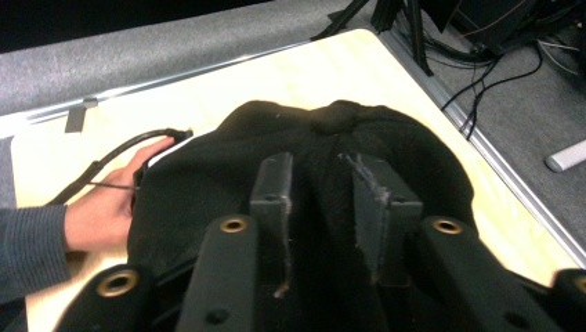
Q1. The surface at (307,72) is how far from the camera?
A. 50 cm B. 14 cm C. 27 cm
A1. A

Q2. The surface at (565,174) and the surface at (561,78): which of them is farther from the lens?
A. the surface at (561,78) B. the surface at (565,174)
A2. A

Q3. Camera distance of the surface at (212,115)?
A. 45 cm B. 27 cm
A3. A

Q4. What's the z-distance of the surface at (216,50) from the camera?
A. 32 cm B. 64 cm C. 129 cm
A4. C

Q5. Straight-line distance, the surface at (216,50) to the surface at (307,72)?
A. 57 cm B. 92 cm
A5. B

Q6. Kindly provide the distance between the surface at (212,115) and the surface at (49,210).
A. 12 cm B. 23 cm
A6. B

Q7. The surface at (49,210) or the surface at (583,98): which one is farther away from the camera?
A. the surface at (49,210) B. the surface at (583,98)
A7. B

